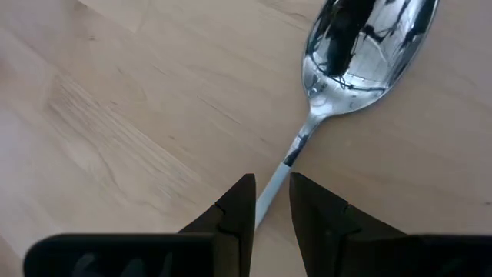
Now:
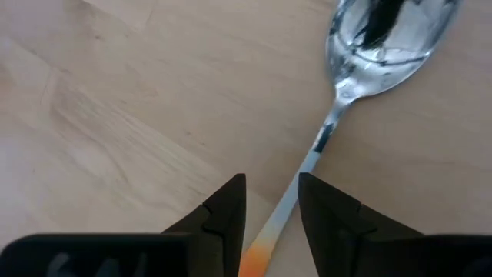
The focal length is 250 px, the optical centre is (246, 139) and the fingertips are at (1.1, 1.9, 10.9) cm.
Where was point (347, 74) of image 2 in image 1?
[318, 93]
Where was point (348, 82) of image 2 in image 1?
[320, 99]
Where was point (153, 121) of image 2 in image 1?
[140, 124]
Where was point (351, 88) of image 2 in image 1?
[323, 104]
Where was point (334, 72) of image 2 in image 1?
[308, 88]
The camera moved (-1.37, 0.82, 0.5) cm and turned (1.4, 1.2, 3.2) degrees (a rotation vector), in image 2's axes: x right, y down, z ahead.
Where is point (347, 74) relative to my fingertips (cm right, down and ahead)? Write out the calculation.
In image 1: (318, 93)
Lens distortion: small
Corrected for the turn = (318, 93) rotated by (-1.4, -1.2, -3.2) degrees = (310, 96)
Shift in x = 310 - 347 = -37 px
Pixels from centre = 310 - 246 = 64 px
Depth = (focal length * move right - pixels from centre * move ahead) / shift = (250 * (-1.37) - 64 * 0.5) / (-37) = (-342.5 - 32) / (-37) = -374.5 / (-37) = 10.1 cm
Right of the camera = (x - centre x) * depth / focal length = (347 - 246) * 10.1 / 250 = 4.1 cm
Down from the camera = (y - centre y) * depth / focal length = (74 - 139) * 10.1 / 250 = -2.6 cm
Offset = (right, down, depth) - fingertips = (4.1, -2.6, 10.1) - (1.1, 1.9, 10.9) = (3.0, -4.5, -0.8) cm
Is that point where the fingertips would close? no
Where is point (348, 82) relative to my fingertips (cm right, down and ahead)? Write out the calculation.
In image 1: (320, 99)
Lens distortion: small
Corrected for the turn = (320, 99) rotated by (-1.4, -1.2, -3.2) degrees = (312, 102)
Shift in x = 312 - 348 = -36 px
Pixels from centre = 312 - 246 = 66 px
Depth = (focal length * move right - pixels from centre * move ahead) / shift = (250 * (-1.37) - 66 * 0.5) / (-36) = (-342.5 - 33) / (-36) = -375.5 / (-36) = 10.4 cm
Right of the camera = (x - centre x) * depth / focal length = (348 - 246) * 10.4 / 250 = 4.2 cm
Down from the camera = (y - centre y) * depth / focal length = (82 - 139) * 10.4 / 250 = -2.4 cm
Offset = (right, down, depth) - fingertips = (4.2, -2.4, 10.4) - (1.1, 1.9, 10.9) = (3.1, -4.3, -0.5) cm
Is that point where the fingertips would close? no
